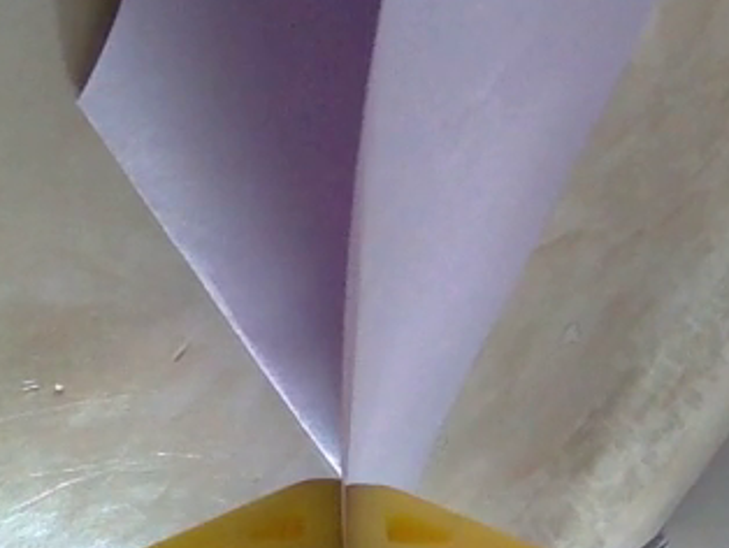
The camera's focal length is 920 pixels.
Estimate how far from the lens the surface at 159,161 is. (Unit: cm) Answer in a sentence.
The camera is separated from the surface at 159,161 by 8.6 cm.
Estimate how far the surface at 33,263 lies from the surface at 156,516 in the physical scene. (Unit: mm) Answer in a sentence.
Taking depth into account, the surface at 156,516 and the surface at 33,263 are 57 mm apart.
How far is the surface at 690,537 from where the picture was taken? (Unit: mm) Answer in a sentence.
The range from the camera to the surface at 690,537 is 704 mm.
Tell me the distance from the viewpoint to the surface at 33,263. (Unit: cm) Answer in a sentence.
In this image, the depth of the surface at 33,263 is roughly 8.5 cm.
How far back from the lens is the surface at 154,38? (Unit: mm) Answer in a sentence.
In this image, the depth of the surface at 154,38 is roughly 74 mm.
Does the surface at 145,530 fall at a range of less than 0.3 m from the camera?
yes
